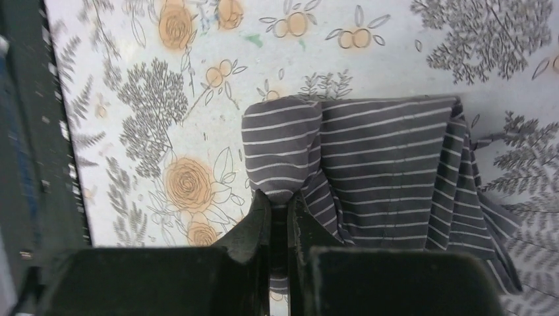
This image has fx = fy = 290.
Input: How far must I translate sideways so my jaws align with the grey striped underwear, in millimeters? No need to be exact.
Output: 46 to the right
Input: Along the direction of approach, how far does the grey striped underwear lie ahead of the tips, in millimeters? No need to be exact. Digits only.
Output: 12
